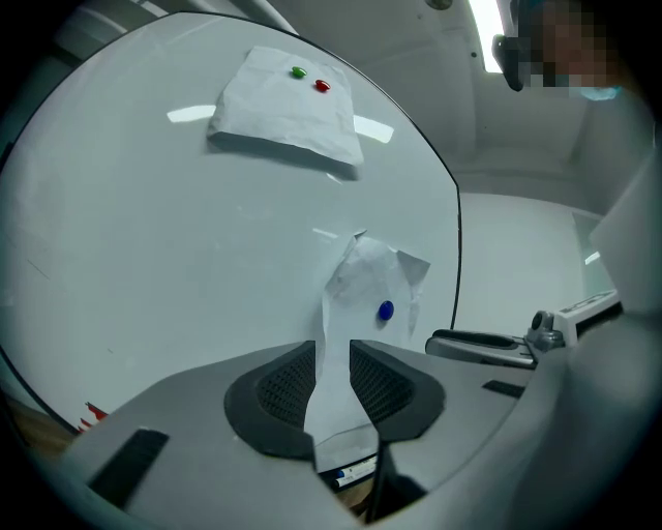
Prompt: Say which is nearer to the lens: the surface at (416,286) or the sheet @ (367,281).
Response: The sheet @ (367,281)

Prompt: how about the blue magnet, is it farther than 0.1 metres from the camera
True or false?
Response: True

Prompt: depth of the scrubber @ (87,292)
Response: The camera can't see the scrubber from here.

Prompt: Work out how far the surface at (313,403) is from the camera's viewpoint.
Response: 0.156 metres

